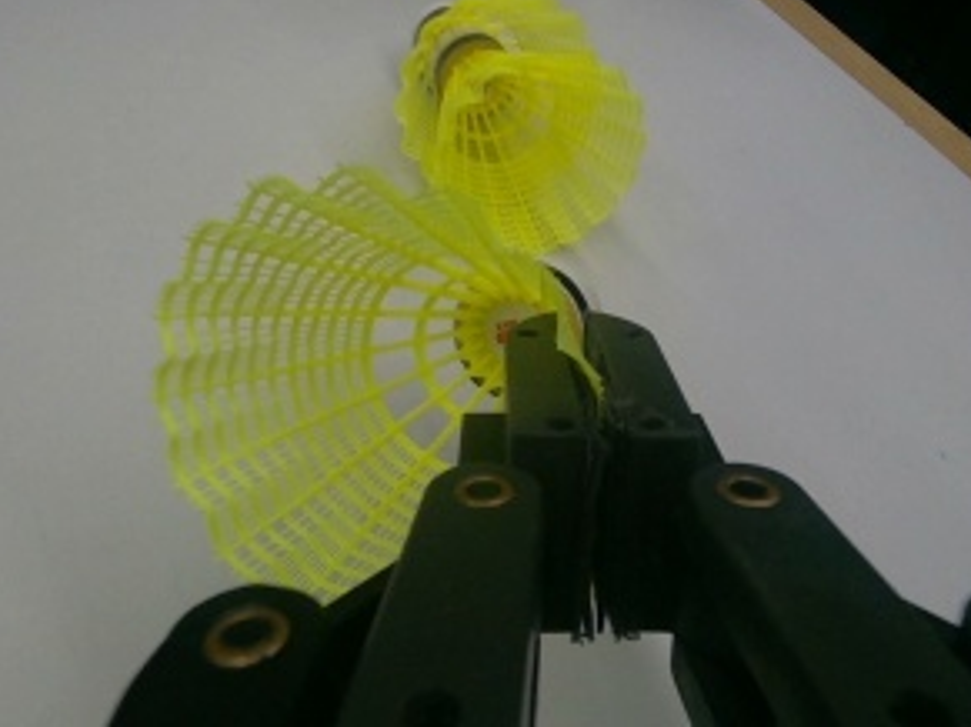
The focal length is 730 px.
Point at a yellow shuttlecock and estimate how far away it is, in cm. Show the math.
Pixel: (515, 108)
Endpoints: (438, 15), (596, 221)
Size in pixels = √((596 − 438)² + (221 − 15)²) = 260 px
Real size ≈ 8.2 cm
Depth = focal length × real size / size in pixels = 730 × 8.2 / 260 = 23.0 cm
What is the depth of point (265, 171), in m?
0.214
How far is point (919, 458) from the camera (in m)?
0.217
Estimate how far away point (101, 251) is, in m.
0.179
